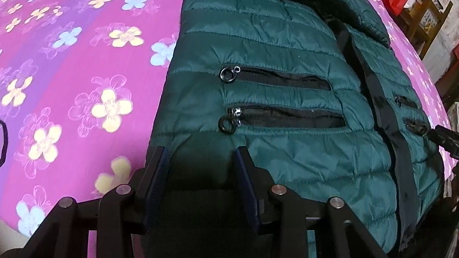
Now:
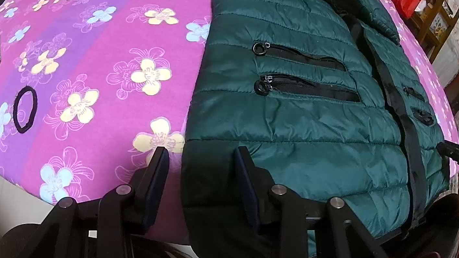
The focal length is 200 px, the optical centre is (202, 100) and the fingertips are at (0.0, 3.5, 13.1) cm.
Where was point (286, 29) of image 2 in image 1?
[262, 45]
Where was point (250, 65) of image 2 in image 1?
[215, 96]
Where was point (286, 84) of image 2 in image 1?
[257, 117]
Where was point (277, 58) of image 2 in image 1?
[249, 83]
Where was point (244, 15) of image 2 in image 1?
[213, 32]
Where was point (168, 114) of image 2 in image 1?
[127, 154]
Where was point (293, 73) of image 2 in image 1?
[267, 101]
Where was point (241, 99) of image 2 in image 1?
[202, 141]
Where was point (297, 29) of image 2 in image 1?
[275, 43]
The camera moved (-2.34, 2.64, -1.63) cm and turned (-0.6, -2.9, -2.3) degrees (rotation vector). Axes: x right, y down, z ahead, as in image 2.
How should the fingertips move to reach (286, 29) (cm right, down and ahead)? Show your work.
Match in image 1: (262, 45)
Lens distortion: too large to triangulate
Depth by eye ≈ 20.5 cm
Right of the camera ≈ 9.6 cm
Down from the camera ≈ -8.2 cm
From the fingertips = (right, down, depth) − fingertips = (9.6, -8.2, 20.5) − (0.0, 3.5, 13.1) = (9.6, -11.7, 7.4) cm
Would closing now pinch that exact spot? no
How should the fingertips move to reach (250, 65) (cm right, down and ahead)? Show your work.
Match in image 1: (215, 96)
Lens distortion: small
Corrected for the turn = (215, 96) rotated by (0.6, 2.9, 2.3) degrees = (225, 95)
Shift in y = 95 − 65 = 30 px
Pixels from centre = 95 − 100 = -5 px
Depth = (focal length × move down − pixels from centre × move ahead) / shift = (200 × 2.64 − (-5) × (-1.63)) / 30 = (528 − 8.15) / 30 = 519.85 / 30 = 17.3 cm
Right of the camera ≈ 4.3 cm
Down from the camera ≈ -3.2 cm
From the fingertips = (right, down, depth) − fingertips = (4.3, -3.2, 17.3) − (0.0, 3.5, 13.1) = (4.3, -6.7, 4.2) cm
Would closing now pinch that exact spot? no
